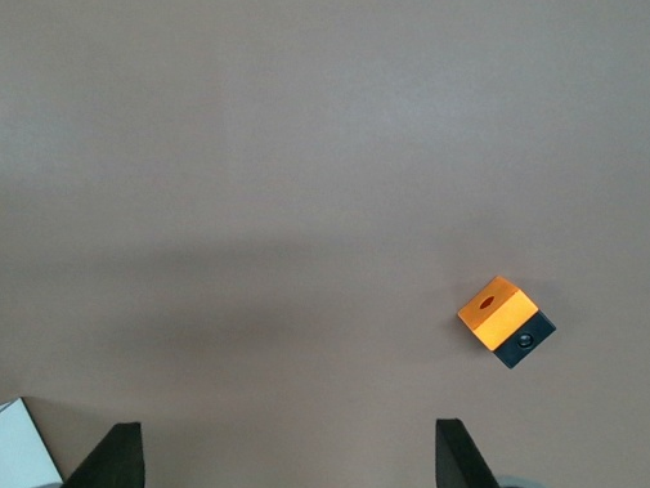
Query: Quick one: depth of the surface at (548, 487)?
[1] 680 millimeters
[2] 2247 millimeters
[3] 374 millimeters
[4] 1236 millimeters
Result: 1
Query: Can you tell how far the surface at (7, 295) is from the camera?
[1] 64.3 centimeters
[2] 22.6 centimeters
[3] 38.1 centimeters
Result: 1
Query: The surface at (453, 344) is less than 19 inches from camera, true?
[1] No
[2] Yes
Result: 1
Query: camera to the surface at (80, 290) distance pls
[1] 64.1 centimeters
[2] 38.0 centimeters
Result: 1
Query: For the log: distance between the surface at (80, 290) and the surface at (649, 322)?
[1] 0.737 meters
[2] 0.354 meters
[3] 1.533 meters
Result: 1
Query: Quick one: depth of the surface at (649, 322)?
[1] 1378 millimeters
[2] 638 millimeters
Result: 2
